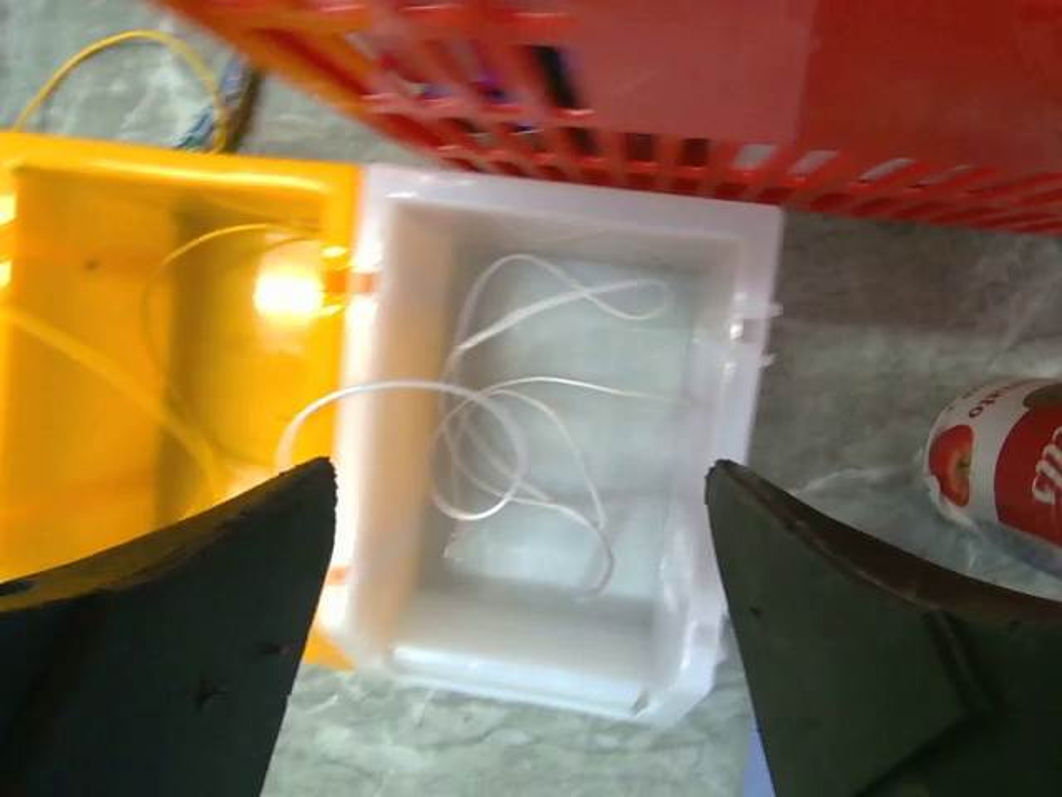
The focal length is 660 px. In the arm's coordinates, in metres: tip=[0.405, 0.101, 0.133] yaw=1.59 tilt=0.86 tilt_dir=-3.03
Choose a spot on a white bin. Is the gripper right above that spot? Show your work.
White bin: pixel (477, 613)
Where the gripper would land: (564, 433)
Gap right in the picture ≈ -0.033 m
Gap up in the picture ≈ -0.069 m
Picture right, in the arm's axes = (cos(yaw), sin(yaw)) = (cos(1.59), sin(1.59)) = (-0.019, 1.000)
Picture up, in the arm's axes = (-sin(yaw), cos(yaw)) = (-1.000, -0.019)
Move = gap right × picture right + gap up × picture up = -0.033 × (-0.019, 1.000) + (-0.069) × (-1.000, -0.019) = (0.070, -0.032) m
Target = tip + move = (0.405, 0.101) + (0.070, -0.032) = (0.475, 0.069) m
Distance to move = √(0.070² + (-0.032)²) = 0.077 m
Lined up (within 0.02 m)? 0.077 ≥ 0.02, so no
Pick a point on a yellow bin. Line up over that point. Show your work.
Yellow bin: pixel (175, 281)
Where the gripper would land: (564, 433)
Gap right in the picture ≈ -0.164 m
Gap up in the picture ≈ 0.064 m
Picture right, in the arm's axes = (cos(yaw), sin(yaw)) = (cos(1.59), sin(1.59)) = (-0.019, 1.000)
Picture up, in the arm's axes = (-sin(yaw), cos(yaw)) = (-1.000, -0.019)
Move = gap right × picture right + gap up × picture up = -0.164 × (-0.019, 1.000) + 0.064 × (-1.000, -0.019) = (-0.061, -0.165) m
Target = tip + move = (0.405, 0.101) + (-0.061, -0.165) = (0.344, -0.064) m
Distance to move = √((-0.061)² + (-0.165)²) = 0.176 m
Lined up before moving (within 0.02 m)? 0.176 ≥ 0.02, so no
